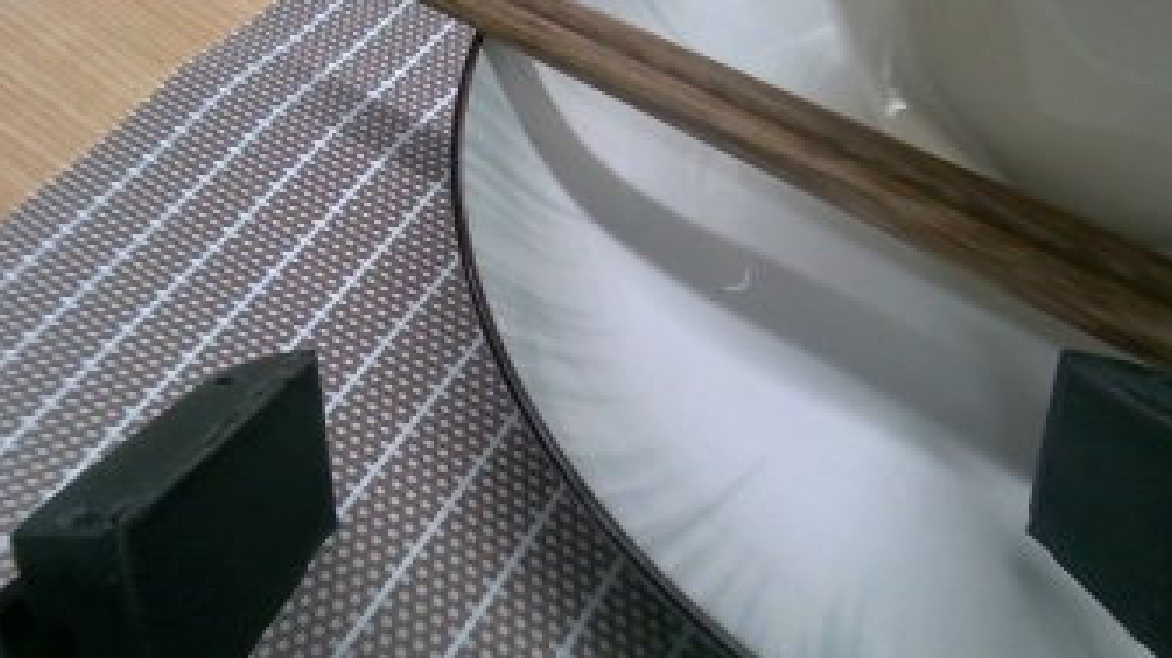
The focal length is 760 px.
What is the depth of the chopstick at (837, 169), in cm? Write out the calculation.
True size ≈ 1.1 cm
Endpoints: (822, 202), (860, 124)
Size in the image = sqrt((860 - 822)^2 + (202 - 124)^2) = 87 px
Depth = focal length * true size / size in the image = 760 * 1.1 / 87 = 9.6 cm
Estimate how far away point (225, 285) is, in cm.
13.0
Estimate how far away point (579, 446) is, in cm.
8.6
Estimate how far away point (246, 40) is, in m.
0.160
